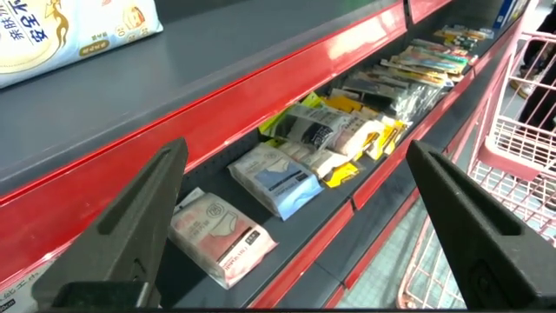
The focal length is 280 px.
**Hey, how wide's the white printed pack at 224,242?
[A] 2.6 in [B] 5.0 in**
[B] 5.0 in

**In this picture, how far from the camera is the white printed pack at 224,242?
[A] 21.2 in [B] 151.8 in [C] 40.9 in [D] 78.8 in**
[A] 21.2 in

